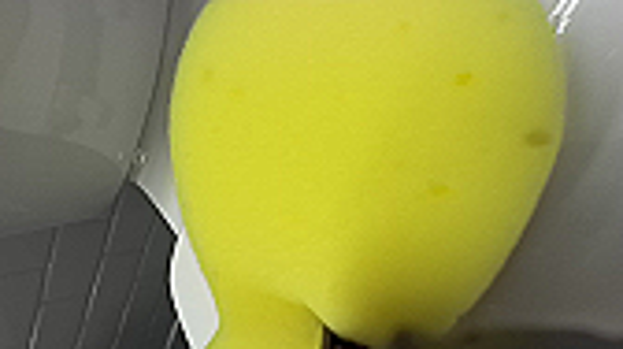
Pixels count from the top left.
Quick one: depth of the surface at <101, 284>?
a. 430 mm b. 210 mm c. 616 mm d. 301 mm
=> c
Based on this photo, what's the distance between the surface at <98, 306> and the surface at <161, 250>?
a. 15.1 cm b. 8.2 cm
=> a
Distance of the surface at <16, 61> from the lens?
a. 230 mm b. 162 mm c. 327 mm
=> a
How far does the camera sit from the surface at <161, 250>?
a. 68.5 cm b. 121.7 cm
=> a
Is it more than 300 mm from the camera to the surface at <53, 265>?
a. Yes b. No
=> a
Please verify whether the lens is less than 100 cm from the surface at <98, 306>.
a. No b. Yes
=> b
